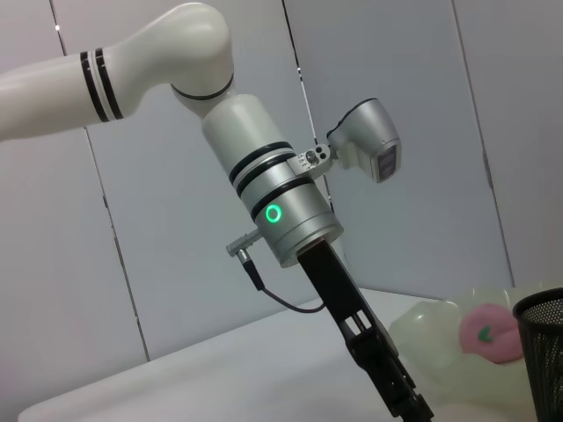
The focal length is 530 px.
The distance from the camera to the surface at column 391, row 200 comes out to 857 mm.
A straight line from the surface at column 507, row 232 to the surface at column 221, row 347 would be 463 mm long.
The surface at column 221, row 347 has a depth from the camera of 852 mm.
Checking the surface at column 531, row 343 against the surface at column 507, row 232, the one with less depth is the surface at column 531, row 343.
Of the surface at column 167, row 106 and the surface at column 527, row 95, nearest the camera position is the surface at column 527, row 95.
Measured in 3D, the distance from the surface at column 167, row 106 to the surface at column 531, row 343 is 696 mm.
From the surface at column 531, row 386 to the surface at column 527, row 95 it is 335 mm.
